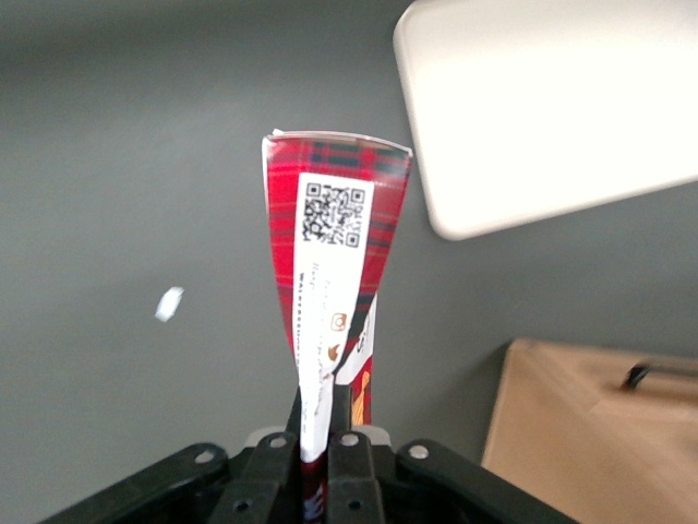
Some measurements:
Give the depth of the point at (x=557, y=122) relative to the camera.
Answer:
19.6 inches.
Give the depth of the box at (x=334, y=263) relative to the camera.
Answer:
4.4 inches.
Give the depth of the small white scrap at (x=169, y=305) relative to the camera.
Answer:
20.8 inches.
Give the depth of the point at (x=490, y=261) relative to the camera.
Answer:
21.1 inches.
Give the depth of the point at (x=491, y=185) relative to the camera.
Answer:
20.1 inches.
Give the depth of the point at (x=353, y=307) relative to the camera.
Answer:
4.5 inches.
